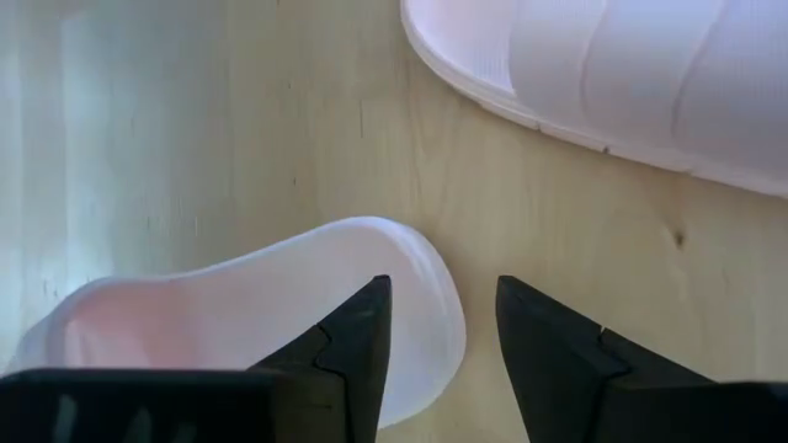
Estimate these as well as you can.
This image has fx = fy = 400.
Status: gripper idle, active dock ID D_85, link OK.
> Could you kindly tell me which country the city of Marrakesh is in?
Marrakesh is in Morocco.
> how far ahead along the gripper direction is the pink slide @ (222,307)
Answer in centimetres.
5.7
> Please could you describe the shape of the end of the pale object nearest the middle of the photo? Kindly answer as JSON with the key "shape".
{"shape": "rounded"}
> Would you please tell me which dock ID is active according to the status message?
The active dock ID is D_85.
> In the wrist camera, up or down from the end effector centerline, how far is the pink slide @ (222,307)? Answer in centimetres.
down 3.9
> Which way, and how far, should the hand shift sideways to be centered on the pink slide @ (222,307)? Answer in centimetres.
left 8.8
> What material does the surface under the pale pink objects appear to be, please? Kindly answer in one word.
Wood
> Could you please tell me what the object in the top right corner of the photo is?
It is a pale pink slide sandal.
